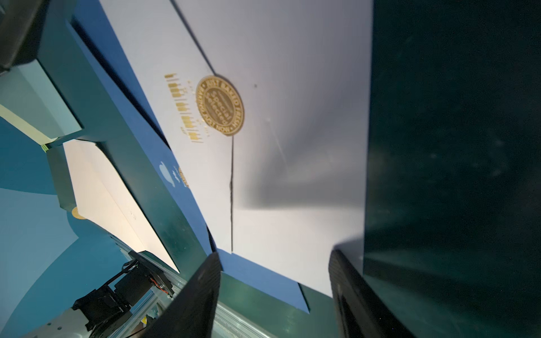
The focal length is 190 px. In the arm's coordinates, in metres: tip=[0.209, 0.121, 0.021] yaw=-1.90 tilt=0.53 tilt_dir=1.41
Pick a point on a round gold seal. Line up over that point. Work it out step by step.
Round gold seal: at (219, 105)
Where the gripper would land: (287, 237)
Gap right in the picture ≈ -0.038 m
Gap up in the picture ≈ 0.066 m
Picture right, in the arm's axes = (cos(yaw), sin(yaw)) = (cos(-1.90), sin(-1.90)) = (-0.323, -0.946)
Picture up, in the arm's axes = (-sin(yaw), cos(yaw)) = (0.946, -0.323)
Move = gap right · picture right + gap up · picture up = -0.038 · (-0.323, -0.946) + 0.066 · (0.946, -0.323) = (0.075, 0.015) m
Target = tip + move = (0.209, 0.121) + (0.075, 0.015) = (0.284, 0.136) m
Distance to move = √(0.075² + 0.015²) = 0.076 m
Already lined up (within 0.02 m)? 0.076 ≥ 0.02, so no
